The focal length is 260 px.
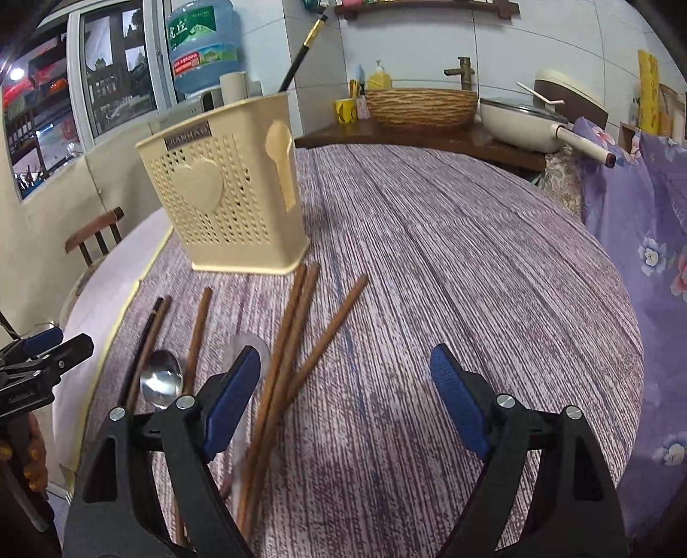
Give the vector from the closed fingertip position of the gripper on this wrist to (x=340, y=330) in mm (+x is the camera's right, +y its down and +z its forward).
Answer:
(-4, 1, 54)

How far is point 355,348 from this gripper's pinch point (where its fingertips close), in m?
0.043

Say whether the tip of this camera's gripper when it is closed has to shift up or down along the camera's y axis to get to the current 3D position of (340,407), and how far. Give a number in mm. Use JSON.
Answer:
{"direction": "down", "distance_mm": 38}

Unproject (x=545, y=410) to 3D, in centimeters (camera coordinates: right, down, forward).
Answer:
(12.4, 8.2, 11.1)

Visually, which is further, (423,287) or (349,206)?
(349,206)

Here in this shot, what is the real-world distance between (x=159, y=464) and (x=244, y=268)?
0.191 meters

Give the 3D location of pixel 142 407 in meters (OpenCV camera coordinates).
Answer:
(-0.152, 0.098, 0.137)

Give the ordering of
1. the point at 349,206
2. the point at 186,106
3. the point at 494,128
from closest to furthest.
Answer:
the point at 349,206
the point at 494,128
the point at 186,106

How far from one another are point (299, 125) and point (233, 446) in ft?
3.140

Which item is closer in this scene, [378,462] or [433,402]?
[378,462]

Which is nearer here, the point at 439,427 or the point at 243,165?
the point at 439,427

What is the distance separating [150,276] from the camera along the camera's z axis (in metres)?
0.264

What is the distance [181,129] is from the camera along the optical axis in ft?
0.489

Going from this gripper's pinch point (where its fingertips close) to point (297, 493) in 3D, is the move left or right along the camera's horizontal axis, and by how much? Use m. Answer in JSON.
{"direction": "left", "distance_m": 0.025}

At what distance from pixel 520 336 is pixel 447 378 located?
106 mm

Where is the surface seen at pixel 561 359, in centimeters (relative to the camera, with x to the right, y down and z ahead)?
(15.4, 5.8, 13.3)

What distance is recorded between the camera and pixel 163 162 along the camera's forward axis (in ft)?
0.564

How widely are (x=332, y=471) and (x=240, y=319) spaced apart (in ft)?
0.449

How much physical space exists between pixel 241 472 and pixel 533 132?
0.787 m

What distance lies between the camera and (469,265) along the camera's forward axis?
219 millimetres

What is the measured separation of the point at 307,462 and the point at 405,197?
31.7 cm

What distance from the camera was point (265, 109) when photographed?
0.150 m

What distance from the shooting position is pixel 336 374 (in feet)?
0.515

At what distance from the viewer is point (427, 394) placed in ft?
0.456

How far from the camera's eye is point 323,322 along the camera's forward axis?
0.625 feet

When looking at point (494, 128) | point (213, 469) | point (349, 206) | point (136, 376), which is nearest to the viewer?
point (213, 469)

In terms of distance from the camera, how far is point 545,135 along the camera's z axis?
0.443 metres
